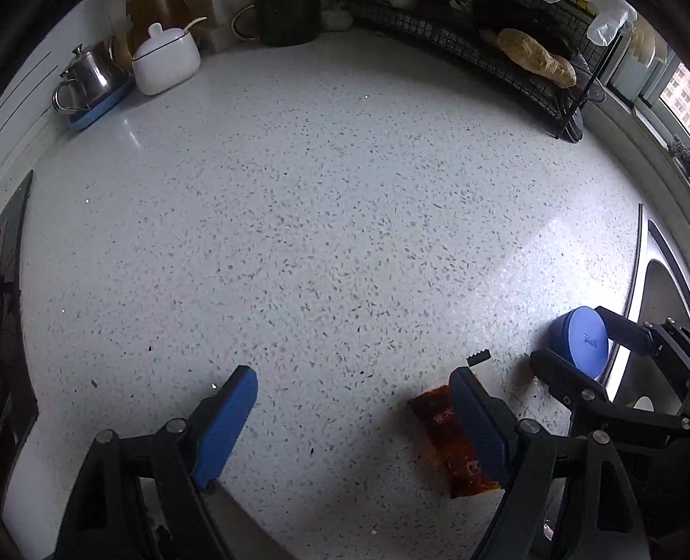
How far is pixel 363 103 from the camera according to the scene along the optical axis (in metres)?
0.20

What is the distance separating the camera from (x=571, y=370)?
0.09 metres

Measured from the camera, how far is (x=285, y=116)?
192 mm

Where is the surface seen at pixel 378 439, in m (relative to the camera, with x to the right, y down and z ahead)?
(0.015, 0.073, 0.113)

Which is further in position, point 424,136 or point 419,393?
point 424,136

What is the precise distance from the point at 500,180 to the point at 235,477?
251 mm

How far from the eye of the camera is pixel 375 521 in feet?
0.31

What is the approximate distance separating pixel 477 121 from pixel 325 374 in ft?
0.80

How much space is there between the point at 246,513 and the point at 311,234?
6.03 inches

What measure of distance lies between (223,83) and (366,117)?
0.555 feet

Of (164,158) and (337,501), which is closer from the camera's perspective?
(337,501)

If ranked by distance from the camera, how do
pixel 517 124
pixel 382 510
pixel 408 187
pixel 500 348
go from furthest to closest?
pixel 517 124 > pixel 408 187 > pixel 500 348 > pixel 382 510

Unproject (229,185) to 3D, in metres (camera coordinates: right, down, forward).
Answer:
(-0.075, -0.062, 0.164)

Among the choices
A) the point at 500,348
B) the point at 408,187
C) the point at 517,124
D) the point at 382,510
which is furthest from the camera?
the point at 517,124

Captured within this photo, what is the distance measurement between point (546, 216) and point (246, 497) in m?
0.26

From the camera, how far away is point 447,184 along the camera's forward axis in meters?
0.17

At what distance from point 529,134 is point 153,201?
0.34m

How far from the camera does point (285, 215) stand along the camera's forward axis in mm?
155

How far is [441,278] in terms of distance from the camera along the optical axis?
0.472ft

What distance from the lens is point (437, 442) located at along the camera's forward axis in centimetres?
11.0

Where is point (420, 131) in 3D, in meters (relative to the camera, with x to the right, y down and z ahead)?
(0.058, -0.117, 0.191)

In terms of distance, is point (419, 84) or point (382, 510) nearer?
point (382, 510)

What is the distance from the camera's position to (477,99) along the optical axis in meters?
0.22
